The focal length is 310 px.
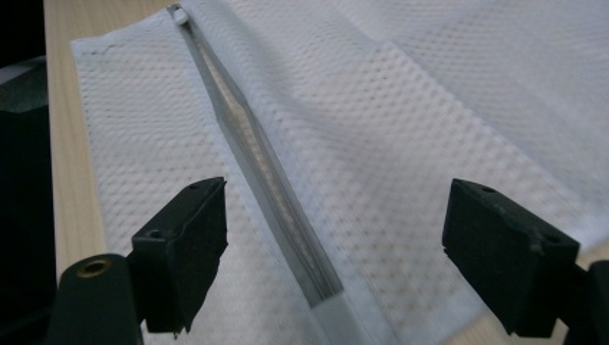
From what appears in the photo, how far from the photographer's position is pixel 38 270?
0.232m

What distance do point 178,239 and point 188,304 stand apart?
0.017 m

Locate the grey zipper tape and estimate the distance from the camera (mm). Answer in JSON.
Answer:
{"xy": [287, 209], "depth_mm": 155}

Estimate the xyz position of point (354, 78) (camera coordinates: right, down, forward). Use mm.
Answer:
(31, -58, 193)

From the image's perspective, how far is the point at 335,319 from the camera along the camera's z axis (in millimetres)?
127

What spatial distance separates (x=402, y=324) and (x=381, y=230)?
3.9 centimetres

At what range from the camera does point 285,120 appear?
0.179m

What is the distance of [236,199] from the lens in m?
0.159

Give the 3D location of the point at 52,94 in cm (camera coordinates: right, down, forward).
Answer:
(-17.8, -5.5, 21.9)

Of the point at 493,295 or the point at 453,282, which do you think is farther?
the point at 453,282

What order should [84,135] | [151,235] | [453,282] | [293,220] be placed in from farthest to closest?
[84,135] → [293,220] → [453,282] → [151,235]

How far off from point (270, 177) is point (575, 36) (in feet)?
0.674

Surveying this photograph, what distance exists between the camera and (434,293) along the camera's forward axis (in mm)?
129

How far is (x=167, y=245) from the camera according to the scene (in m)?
0.063

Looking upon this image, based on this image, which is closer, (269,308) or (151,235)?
(151,235)

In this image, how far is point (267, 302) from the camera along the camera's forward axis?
0.133 m

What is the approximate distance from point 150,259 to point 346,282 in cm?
9.0

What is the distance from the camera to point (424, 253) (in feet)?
0.450
